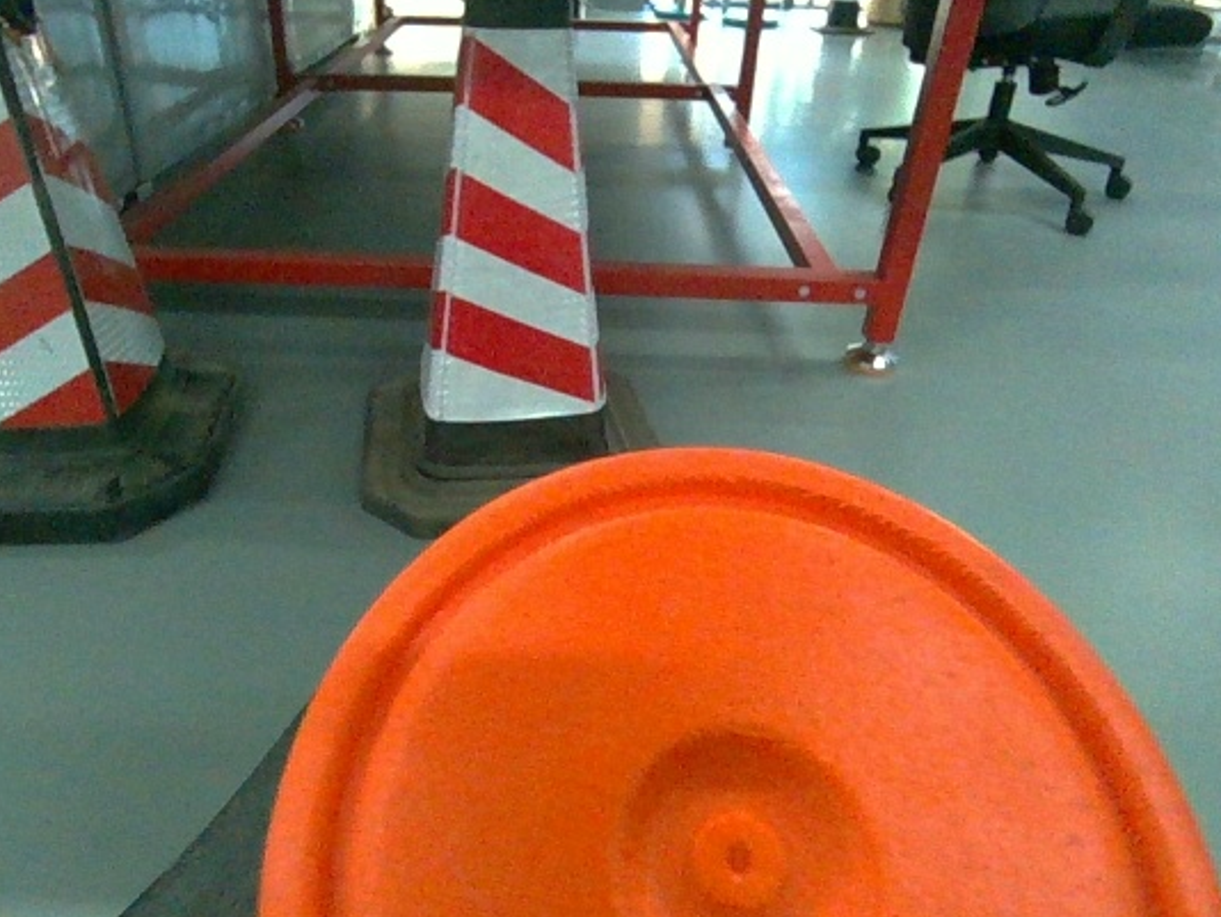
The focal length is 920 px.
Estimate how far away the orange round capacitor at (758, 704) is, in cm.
7.8
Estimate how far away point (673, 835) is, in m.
0.08
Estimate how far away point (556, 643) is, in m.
0.08
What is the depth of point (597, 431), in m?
1.08
